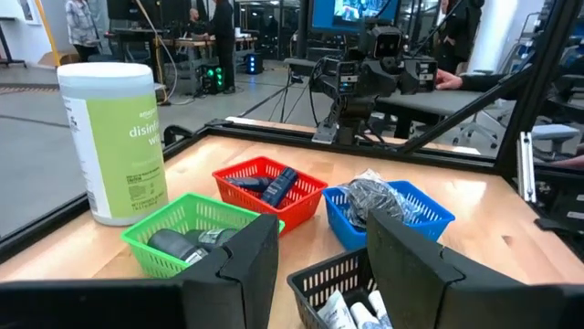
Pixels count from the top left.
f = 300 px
If the gripper were to line up with the green tray near <173, 213>, would it shift left or right? -> left
How far ahead of the fingertips is the green tray near <173, 213>, measured along the gripper's pointing direction, in inches? -> roughly 10.1 in
